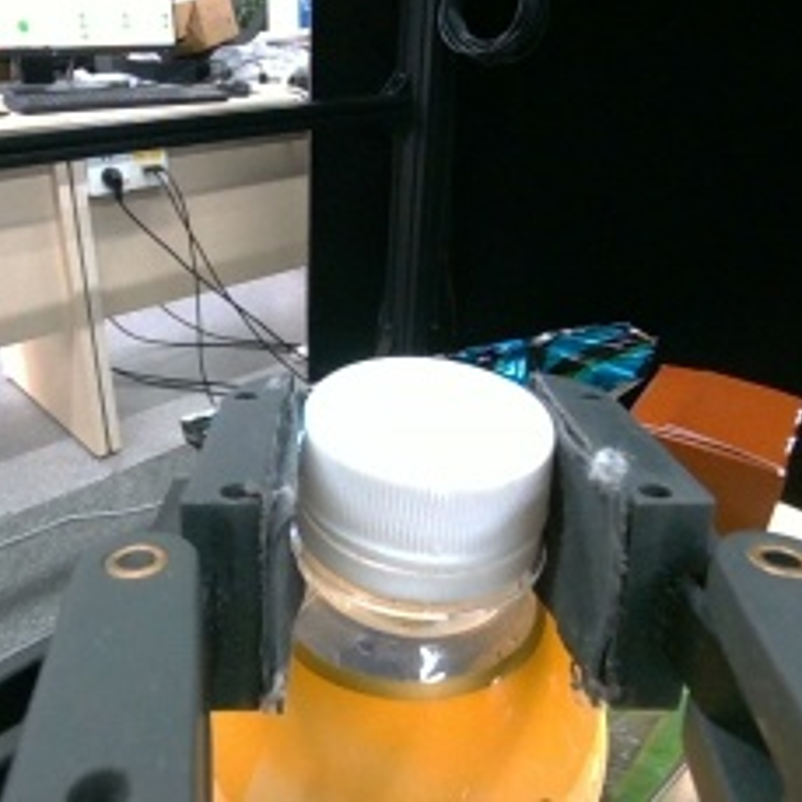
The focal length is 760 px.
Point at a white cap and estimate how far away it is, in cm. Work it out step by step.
Location: (429, 436)
Edges: (303, 469), (547, 492)
Apparent size = √((547 − 303)² + (492 − 469)²) = 245 px
Real size ≈ 2.8 cm
Depth = focal length × real size ÷ apparent size = 760 × 2.8 ÷ 245 = 8.7 cm
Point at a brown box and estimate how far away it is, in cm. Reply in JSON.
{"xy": [723, 422], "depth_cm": 24.1}
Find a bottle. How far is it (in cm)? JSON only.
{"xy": [436, 705], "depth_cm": 8.7}
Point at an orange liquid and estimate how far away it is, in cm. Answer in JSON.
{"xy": [506, 740], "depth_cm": 8.7}
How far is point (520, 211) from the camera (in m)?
1.303
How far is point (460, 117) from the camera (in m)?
1.318
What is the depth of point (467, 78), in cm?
128.6
